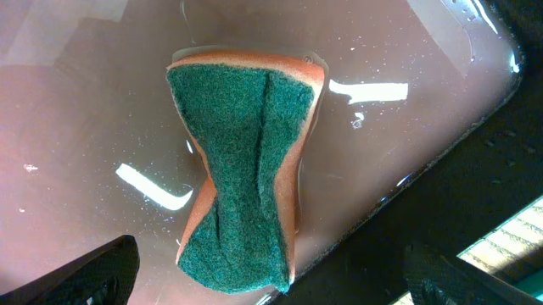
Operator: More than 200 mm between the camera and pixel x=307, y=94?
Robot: no
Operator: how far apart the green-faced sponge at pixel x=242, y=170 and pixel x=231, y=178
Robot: approximately 5 mm
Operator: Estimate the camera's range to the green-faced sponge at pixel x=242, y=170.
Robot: approximately 97 mm
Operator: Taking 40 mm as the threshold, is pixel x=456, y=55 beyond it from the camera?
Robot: yes
